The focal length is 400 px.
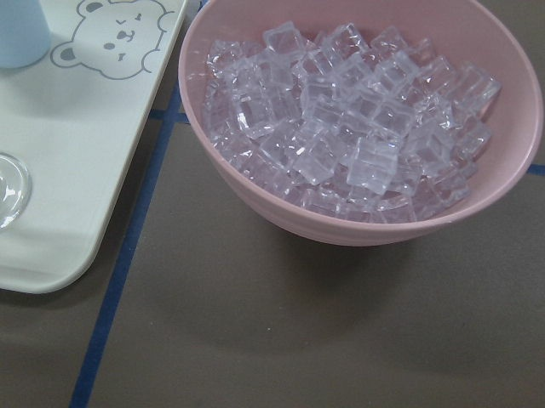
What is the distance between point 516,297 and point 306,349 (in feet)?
0.48

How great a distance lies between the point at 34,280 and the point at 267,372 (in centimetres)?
15.7

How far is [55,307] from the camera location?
24.8cm

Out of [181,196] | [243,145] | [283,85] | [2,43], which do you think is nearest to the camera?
[243,145]

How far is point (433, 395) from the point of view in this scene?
0.24 meters

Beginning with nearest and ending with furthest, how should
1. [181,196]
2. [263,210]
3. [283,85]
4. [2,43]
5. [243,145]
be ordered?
[263,210] → [243,145] → [283,85] → [181,196] → [2,43]

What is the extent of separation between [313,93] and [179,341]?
0.18 metres

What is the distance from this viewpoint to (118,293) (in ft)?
0.83

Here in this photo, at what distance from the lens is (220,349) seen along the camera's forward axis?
24.2 centimetres

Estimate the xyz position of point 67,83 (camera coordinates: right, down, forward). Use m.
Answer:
(-0.170, -0.102, 0.327)

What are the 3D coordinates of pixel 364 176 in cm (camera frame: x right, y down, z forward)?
(5.3, -1.8, 23.2)

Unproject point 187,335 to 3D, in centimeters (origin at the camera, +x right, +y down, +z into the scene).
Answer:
(-5.3, 8.0, 24.5)

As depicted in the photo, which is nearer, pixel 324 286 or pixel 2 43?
pixel 324 286

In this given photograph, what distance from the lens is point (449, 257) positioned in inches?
10.89

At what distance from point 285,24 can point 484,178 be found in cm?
16.3

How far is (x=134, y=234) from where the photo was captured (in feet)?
0.89

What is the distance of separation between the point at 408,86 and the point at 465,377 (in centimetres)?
19.0

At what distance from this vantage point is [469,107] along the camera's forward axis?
0.842 feet

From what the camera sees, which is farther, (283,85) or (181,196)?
(181,196)

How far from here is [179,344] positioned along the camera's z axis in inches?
9.53

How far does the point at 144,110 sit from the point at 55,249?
0.12 metres

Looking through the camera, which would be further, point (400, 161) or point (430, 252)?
point (430, 252)

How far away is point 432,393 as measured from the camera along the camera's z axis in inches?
9.33
